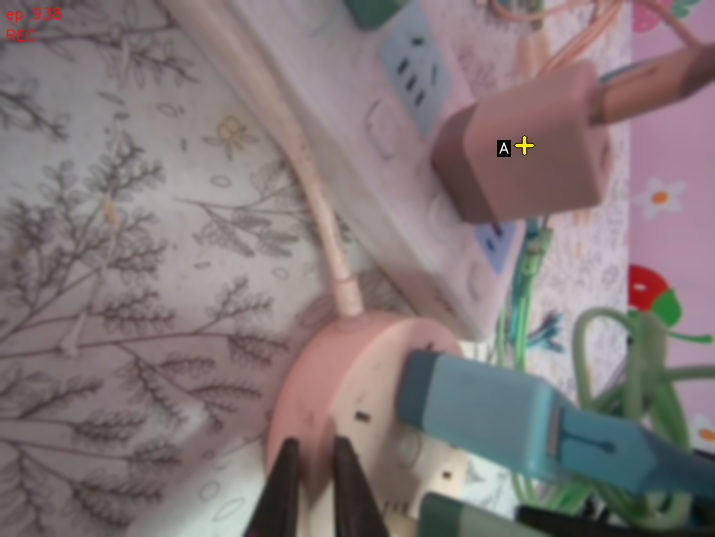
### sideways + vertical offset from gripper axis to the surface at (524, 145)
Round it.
Shift it 7 centimetres right and 8 centimetres up.

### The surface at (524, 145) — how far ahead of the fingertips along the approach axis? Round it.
Approx. 4 centimetres.

